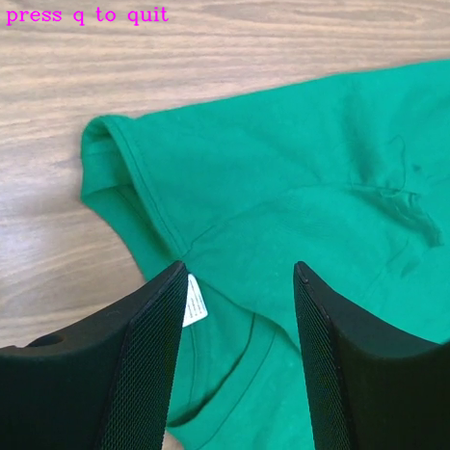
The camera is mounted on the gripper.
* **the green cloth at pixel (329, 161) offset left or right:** Right: 6.4 cm.
